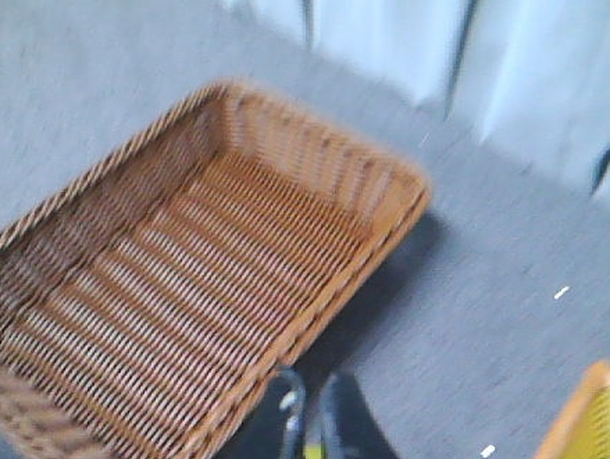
Query: 1 meter: is the point at column 502, row 64 farther than that from the camera? True or false?
Result: false
Query: Any idea how far the point at column 578, row 253 is from the point at column 227, row 220?
Result: Somewhere around 0.297 meters.
Query: Find the depth of the point at column 367, row 39.
Result: Roughly 0.684 meters from the viewpoint.
Query: In the actual world, the point at column 88, row 294 is how far from the point at column 307, row 188?
Result: They're about 0.206 meters apart.
Query: dist the point at column 502, row 64 to the point at column 96, row 337?
Result: roughly 0.416 meters
